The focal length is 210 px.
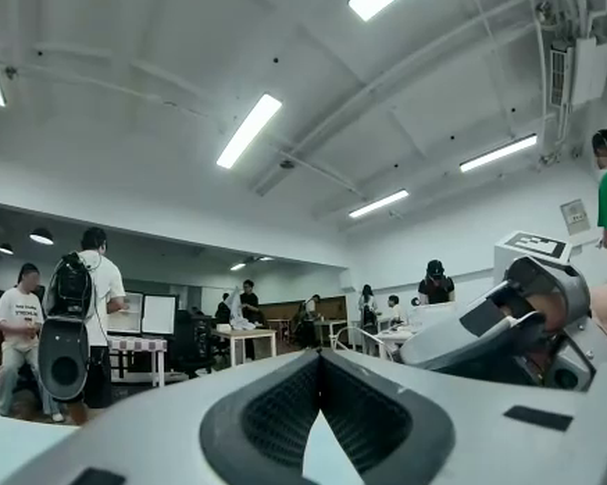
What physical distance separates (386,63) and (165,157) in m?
3.514

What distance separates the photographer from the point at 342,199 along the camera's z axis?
14.901 feet

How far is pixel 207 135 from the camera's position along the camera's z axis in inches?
116.10

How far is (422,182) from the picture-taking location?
3763 mm

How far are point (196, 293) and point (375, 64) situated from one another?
21.971 ft

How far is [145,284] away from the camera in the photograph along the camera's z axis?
511.8 centimetres

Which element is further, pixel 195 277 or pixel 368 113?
pixel 195 277

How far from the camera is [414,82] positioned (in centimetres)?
196.5

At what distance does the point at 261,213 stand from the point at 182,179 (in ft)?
5.207

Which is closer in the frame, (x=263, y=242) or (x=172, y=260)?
(x=263, y=242)

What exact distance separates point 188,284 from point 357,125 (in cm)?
586.7

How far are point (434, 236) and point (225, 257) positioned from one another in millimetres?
5714

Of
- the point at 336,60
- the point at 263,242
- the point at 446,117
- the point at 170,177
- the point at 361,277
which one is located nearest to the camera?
the point at 336,60

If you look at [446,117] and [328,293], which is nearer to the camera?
[446,117]

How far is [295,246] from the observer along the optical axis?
14.814 feet

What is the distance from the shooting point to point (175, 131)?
109.53 inches

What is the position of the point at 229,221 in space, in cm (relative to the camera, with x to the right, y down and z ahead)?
(-132.2, -37.8, 367.2)

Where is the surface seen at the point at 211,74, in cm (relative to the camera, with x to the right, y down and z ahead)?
(-114.8, -207.4, 210.0)

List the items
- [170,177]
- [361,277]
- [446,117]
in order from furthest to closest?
[361,277]
[170,177]
[446,117]

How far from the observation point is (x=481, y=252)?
336.1 centimetres

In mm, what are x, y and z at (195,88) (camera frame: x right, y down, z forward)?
(-1421, -2003, 2232)

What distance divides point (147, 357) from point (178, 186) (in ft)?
8.942

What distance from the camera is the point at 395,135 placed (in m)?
2.952
